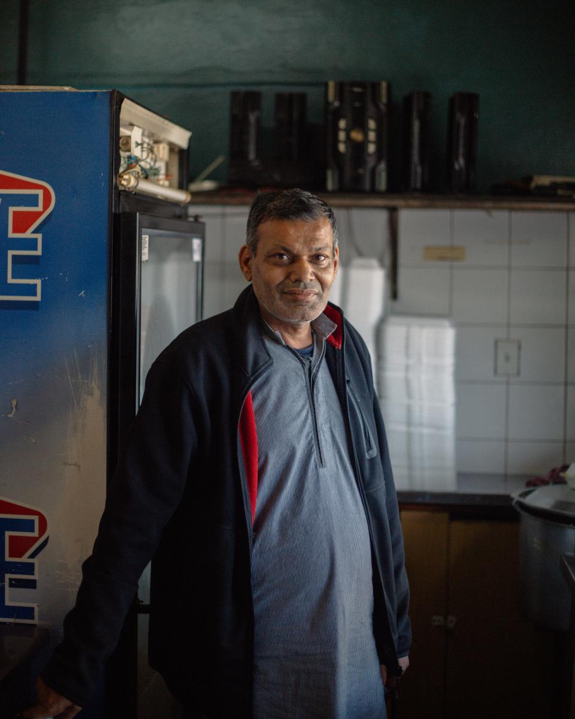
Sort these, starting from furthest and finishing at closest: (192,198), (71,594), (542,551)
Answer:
(192,198), (542,551), (71,594)

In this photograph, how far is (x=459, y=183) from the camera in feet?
9.68

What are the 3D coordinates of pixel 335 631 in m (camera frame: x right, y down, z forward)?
(0.09, 0.52, 1.49)

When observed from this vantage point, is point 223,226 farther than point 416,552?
Yes

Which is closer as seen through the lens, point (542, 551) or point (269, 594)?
point (269, 594)

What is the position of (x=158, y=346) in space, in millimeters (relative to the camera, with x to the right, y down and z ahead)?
(-336, -35, 2045)

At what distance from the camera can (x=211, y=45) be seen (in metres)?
3.25

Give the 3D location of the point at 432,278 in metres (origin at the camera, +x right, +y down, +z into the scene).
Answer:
(0.59, -0.33, 3.19)

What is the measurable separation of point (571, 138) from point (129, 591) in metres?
2.61

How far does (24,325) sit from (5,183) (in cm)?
31

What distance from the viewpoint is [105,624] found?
1.40m

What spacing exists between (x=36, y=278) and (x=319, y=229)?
63 centimetres

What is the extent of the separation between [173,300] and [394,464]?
127 cm

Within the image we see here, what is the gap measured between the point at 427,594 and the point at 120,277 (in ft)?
5.42

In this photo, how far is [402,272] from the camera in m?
3.19

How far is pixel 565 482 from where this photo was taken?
2.66 metres

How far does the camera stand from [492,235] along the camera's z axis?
316 centimetres

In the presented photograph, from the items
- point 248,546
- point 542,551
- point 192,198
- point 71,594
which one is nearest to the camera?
point 248,546

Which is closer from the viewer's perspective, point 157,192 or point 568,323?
point 157,192

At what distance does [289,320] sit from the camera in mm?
1564

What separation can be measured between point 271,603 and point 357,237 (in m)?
1.99

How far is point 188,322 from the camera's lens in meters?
2.28

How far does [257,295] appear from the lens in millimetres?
1583
